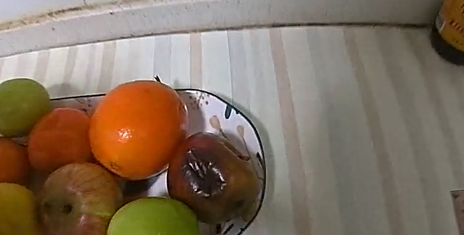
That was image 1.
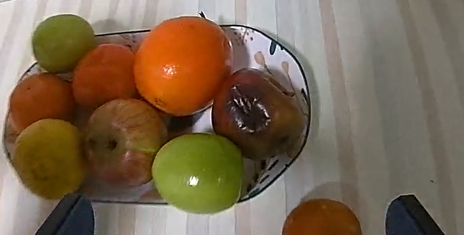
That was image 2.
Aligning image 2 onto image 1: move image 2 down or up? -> Down.
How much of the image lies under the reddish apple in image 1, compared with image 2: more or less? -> Less.
